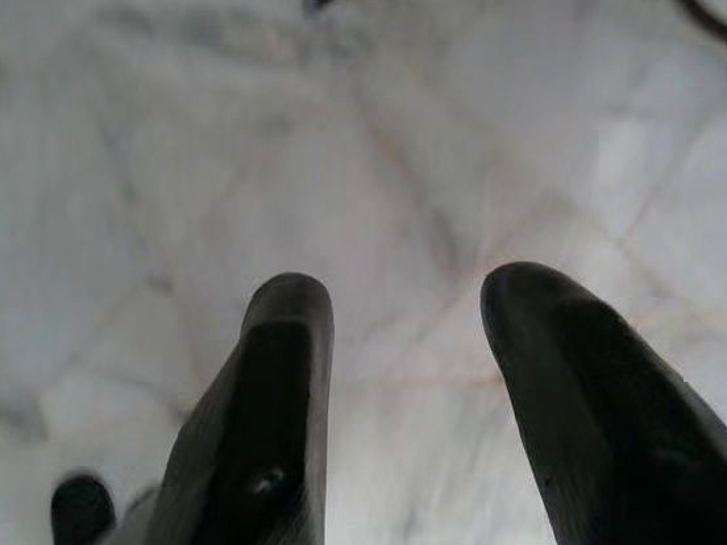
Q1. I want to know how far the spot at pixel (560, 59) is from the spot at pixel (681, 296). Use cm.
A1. 38.6 centimeters

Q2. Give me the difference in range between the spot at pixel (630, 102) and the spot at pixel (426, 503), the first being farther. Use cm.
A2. 15.6 centimeters

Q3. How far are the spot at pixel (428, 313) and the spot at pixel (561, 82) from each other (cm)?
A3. 41.4 centimeters

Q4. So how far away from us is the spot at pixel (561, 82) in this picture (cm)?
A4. 79.0 centimeters

